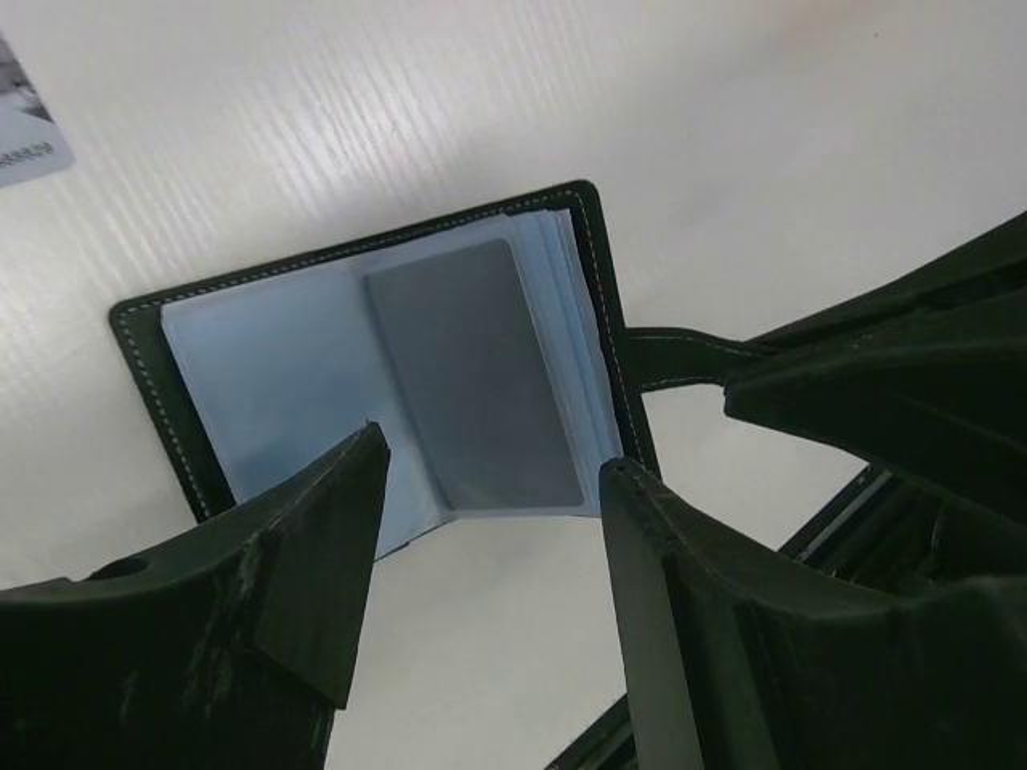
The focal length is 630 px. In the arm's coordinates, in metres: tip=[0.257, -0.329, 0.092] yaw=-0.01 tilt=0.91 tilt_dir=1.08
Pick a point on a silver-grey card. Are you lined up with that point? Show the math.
Silver-grey card: at (472, 376)
Where the gripper would land if lowered straight down: (397, 433)
Offset right in the image: about 0.016 m
Offset up in the image: about 0.020 m
Image right, in the arm's axes = (cos(yaw), sin(yaw)) = (cos(-0.01), sin(-0.01)) = (1.000, -0.010)
Image up, in the arm's axes = (-sin(yaw), cos(yaw)) = (0.010, 1.000)
Move = offset right * image right + offset up * image up = 0.016 * (1.000, -0.010) + 0.020 * (0.010, 1.000) = (0.016, 0.020) m
Goal = tip + move = (0.257, -0.329) + (0.016, 0.020) = (0.273, -0.309) m
Length of the move = sqrt(0.016^2 + 0.020^2) = 0.026 m
Lined up (within 0.02 m)? 0.026 >= 0.02, so no
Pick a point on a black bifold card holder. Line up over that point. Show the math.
Black bifold card holder: at (273, 352)
Where the gripper would land if lowered straight down: (397, 433)
Offset right in the image: about -0.037 m
Offset up in the image: about 0.028 m
Image right, in the arm's axes = (cos(yaw), sin(yaw)) = (cos(-0.01), sin(-0.01)) = (1.000, -0.010)
Image up, in the arm's axes = (-sin(yaw), cos(yaw)) = (0.010, 1.000)
Move = offset right * image right + offset up * image up = -0.037 * (1.000, -0.010) + 0.028 * (0.010, 1.000) = (-0.037, 0.028) m
Goal = tip + move = (0.257, -0.329) + (-0.037, 0.028) = (0.220, -0.301) m
Length of the move = sqrt((-0.037)^2 + 0.028^2) = 0.046 m
Already lined up (within 0.02 m)? 0.046 >= 0.02, so no
